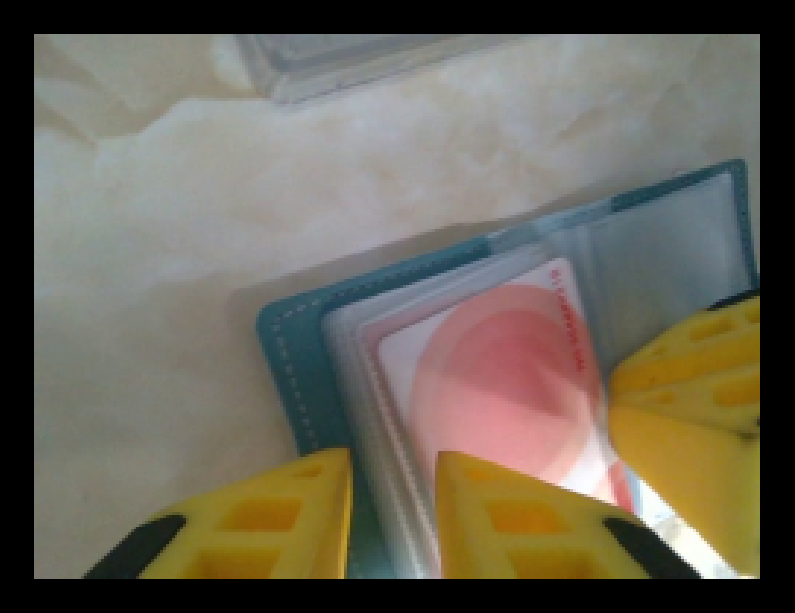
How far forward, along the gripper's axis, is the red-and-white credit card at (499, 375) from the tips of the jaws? 0.017 m.
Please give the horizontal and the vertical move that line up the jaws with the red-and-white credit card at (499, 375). Right 0.024 m; up 0.013 m.
